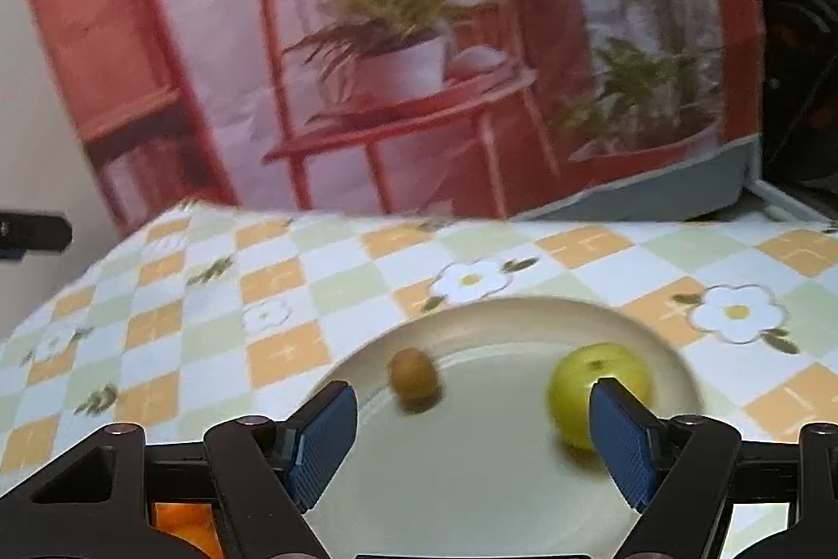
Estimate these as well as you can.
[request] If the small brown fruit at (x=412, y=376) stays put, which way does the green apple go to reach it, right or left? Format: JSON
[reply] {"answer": "left"}
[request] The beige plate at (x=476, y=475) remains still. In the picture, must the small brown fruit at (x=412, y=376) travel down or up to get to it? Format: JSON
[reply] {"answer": "down"}
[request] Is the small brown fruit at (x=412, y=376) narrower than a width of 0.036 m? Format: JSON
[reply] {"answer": true}
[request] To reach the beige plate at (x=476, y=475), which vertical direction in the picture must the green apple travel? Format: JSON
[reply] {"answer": "down"}
